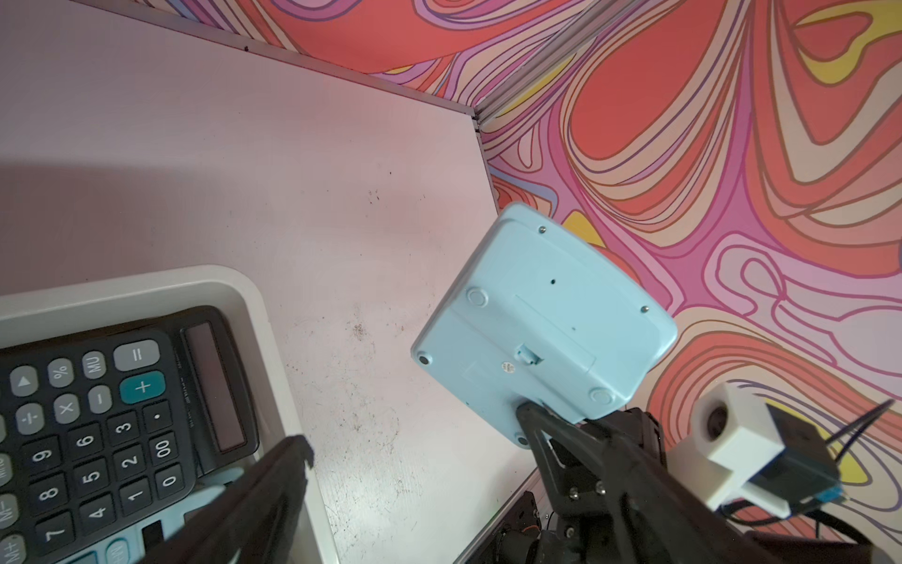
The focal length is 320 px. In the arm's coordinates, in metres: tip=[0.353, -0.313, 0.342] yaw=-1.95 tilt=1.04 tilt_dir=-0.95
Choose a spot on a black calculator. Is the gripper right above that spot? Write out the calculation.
Black calculator: pixel (111, 428)
Where the gripper would land: (272, 422)
Offset right in the image ≈ -0.086 m
Offset up in the image ≈ -0.002 m
Image right, in the arm's axes = (cos(yaw), sin(yaw)) = (cos(-1.95), sin(-1.95)) = (-0.370, -0.929)
Image up, in the arm's axes = (-sin(yaw), cos(yaw)) = (0.929, -0.370)
Move = offset right * image right + offset up * image up = -0.086 * (-0.370, -0.929) + (-0.002) * (0.929, -0.370) = (0.030, 0.081) m
Target = tip + move = (0.353, -0.313) + (0.030, 0.081) = (0.383, -0.232) m
Distance to move = sqrt(0.030^2 + 0.081^2) = 0.086 m
Lined up (within 0.02 m)? 0.086 >= 0.02, so no
